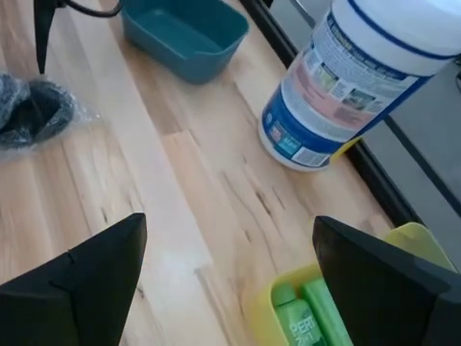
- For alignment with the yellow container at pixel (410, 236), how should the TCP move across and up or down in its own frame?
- right by 18.9 centimetres and down by 10.3 centimetres
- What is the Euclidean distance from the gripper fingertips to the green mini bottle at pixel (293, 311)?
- 20.7 centimetres
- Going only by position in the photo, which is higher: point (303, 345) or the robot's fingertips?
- the robot's fingertips
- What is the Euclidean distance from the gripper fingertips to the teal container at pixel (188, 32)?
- 40.2 centimetres
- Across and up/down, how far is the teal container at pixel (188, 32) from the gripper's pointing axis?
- left by 2.8 centimetres and up by 9.1 centimetres
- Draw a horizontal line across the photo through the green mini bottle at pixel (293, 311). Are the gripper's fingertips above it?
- yes
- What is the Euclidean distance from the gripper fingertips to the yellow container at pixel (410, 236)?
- 26.8 centimetres
